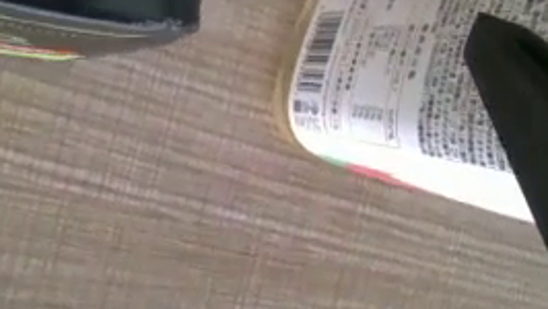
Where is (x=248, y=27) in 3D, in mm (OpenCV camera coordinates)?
(-9, -42, 221)

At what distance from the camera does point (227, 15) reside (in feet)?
0.713

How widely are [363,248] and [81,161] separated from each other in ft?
0.359

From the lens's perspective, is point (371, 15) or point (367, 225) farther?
point (367, 225)

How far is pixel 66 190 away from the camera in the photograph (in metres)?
0.196

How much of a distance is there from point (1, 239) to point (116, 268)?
3.7 cm

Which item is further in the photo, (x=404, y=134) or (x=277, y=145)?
(x=277, y=145)

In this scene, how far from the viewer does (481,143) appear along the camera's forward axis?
0.512ft

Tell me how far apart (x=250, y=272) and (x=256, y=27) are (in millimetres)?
82

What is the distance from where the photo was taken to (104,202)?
0.203 metres

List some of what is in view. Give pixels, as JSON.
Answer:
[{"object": "bottle", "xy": [458, 89]}]

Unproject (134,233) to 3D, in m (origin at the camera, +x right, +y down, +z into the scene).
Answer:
(-0.044, 0.025, 0.209)

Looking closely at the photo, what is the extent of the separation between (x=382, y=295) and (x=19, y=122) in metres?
0.146

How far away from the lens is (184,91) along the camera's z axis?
21.3 cm

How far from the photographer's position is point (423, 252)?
0.267 meters

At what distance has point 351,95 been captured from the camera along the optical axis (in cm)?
19.3

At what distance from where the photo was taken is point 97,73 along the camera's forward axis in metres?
0.198
